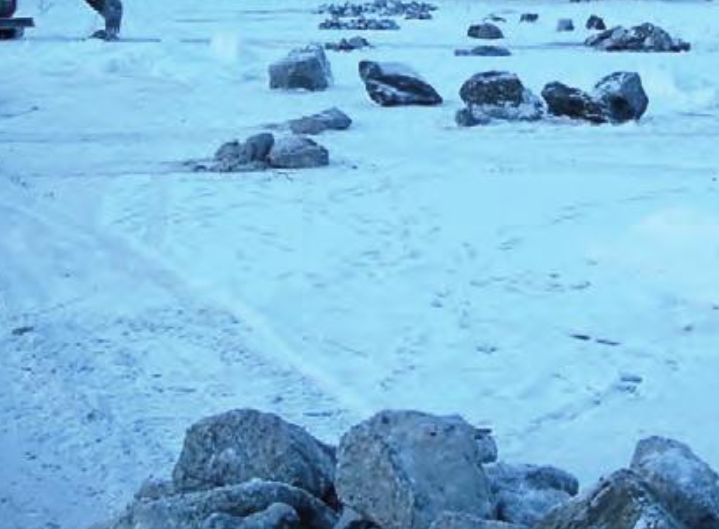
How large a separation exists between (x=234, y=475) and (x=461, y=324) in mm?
2924

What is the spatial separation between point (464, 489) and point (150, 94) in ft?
50.8

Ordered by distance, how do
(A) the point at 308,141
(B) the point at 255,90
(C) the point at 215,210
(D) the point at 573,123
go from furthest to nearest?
(B) the point at 255,90, (D) the point at 573,123, (A) the point at 308,141, (C) the point at 215,210

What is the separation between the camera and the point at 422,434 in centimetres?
379

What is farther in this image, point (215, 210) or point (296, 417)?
point (215, 210)

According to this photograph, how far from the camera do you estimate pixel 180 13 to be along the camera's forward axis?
43.6 metres

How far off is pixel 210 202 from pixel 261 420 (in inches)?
243

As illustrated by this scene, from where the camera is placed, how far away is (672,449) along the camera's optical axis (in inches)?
139

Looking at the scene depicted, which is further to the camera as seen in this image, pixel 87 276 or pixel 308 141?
pixel 308 141

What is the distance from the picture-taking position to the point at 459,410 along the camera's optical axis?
557 cm

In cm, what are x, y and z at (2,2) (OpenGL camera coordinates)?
(-996, 733, -3196)

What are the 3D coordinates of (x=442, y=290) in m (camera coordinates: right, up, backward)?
(0.54, -0.17, -7.41)

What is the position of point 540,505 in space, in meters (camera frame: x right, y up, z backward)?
(0.62, -0.82, -3.88)

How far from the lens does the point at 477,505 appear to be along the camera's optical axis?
12.0 feet

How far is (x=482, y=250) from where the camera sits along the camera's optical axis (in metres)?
8.33

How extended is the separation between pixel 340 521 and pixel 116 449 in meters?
1.86

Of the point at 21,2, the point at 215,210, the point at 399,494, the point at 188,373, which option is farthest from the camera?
the point at 21,2

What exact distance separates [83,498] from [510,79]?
11.3 meters

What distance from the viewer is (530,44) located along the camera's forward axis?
2574 centimetres

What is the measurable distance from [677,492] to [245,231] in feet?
20.5

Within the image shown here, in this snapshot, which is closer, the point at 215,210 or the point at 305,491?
the point at 305,491

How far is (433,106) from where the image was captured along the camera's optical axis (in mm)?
16146

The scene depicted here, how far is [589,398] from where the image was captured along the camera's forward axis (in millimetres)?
5670
